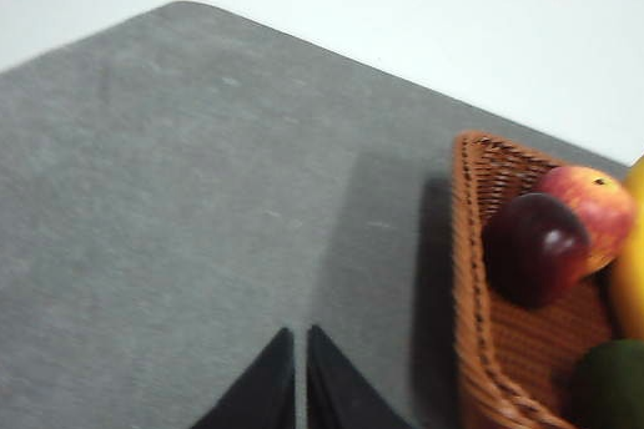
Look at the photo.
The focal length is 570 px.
How far do I shift left or right to line up with the avocado at pixel (635,400) (centimeters)? A rough figure will do. Just the number. Count right as positive.
Answer:
14
How far off is the avocado at pixel (635,400) from whoever took this picture (centimeters)? A rough figure will do. Just the number.
Answer:
25
